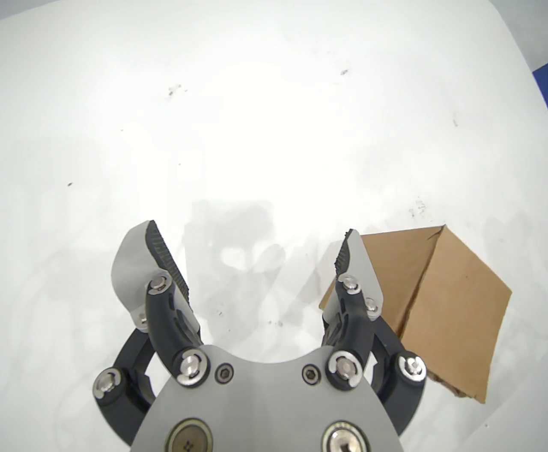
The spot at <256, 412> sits 0.05 m from the camera.
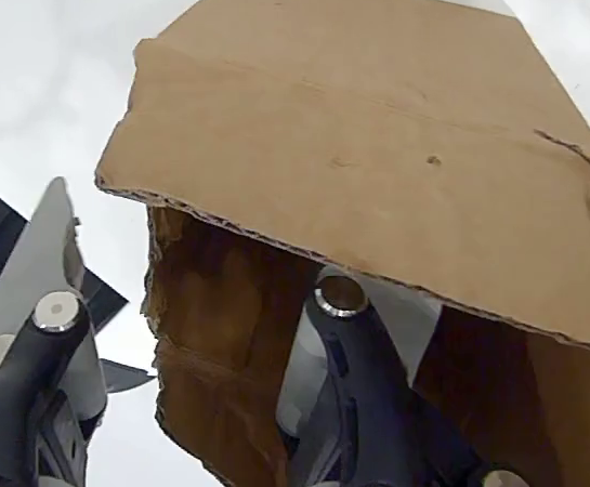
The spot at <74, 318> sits 0.08 m from the camera.
